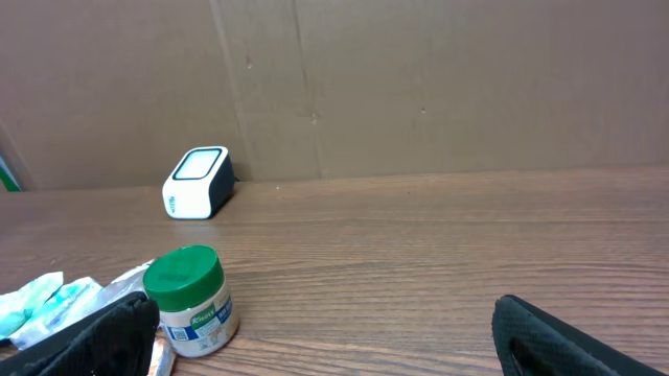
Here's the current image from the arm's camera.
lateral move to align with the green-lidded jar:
left 12.8 cm
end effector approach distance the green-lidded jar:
16.1 cm
